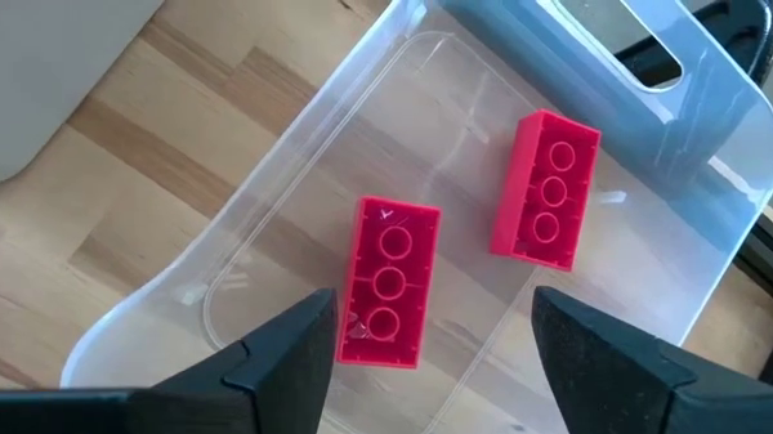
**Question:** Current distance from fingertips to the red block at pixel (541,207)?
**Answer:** ~9.5 cm

